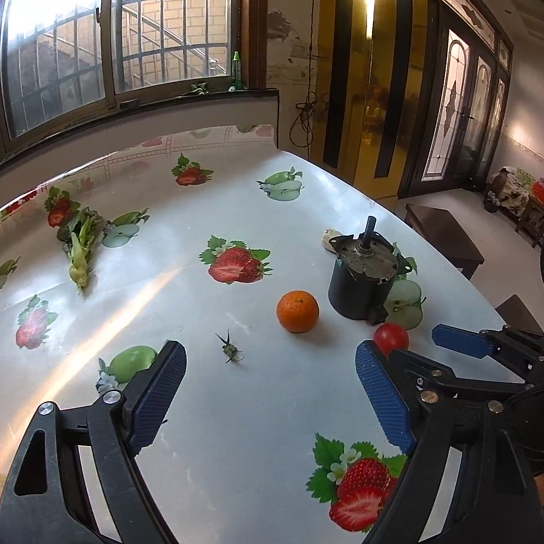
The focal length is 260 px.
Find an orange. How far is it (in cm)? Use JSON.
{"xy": [298, 312], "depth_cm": 20.8}
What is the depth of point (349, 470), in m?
0.136
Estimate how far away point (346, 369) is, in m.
0.196
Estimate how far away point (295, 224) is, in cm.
34.3
